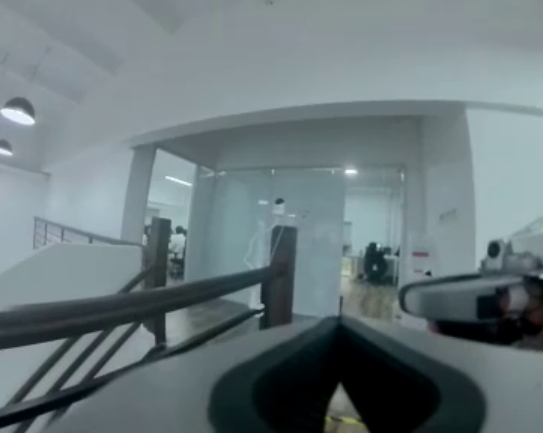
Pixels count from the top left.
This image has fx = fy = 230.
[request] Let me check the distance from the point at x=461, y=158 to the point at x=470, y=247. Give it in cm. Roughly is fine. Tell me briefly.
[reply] It comes to 68 centimetres.
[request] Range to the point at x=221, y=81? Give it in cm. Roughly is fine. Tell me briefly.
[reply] About 196 centimetres.
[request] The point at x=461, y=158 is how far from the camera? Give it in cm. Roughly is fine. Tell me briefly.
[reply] Its depth is about 125 centimetres.
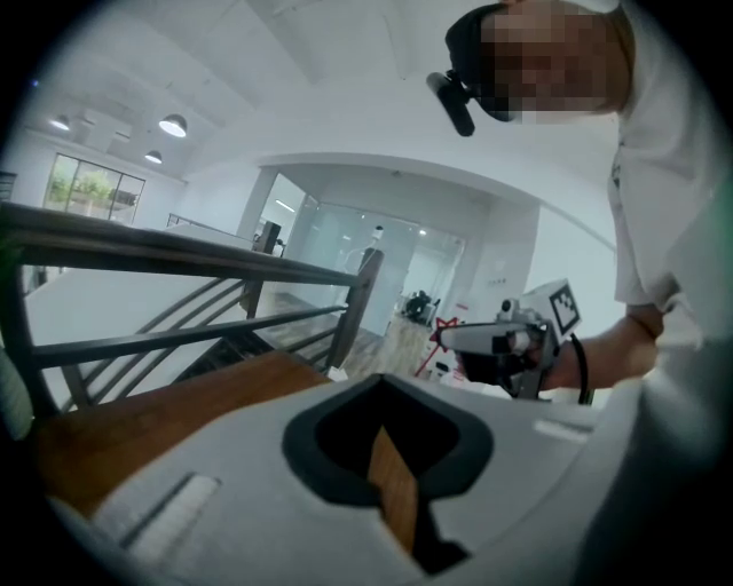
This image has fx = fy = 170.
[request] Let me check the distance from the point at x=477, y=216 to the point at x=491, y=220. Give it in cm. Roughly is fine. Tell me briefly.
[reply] It comes to 37 centimetres.
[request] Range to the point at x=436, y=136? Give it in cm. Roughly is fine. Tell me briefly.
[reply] About 123 centimetres.
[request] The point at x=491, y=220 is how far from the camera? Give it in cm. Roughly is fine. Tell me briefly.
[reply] Its depth is about 267 centimetres.
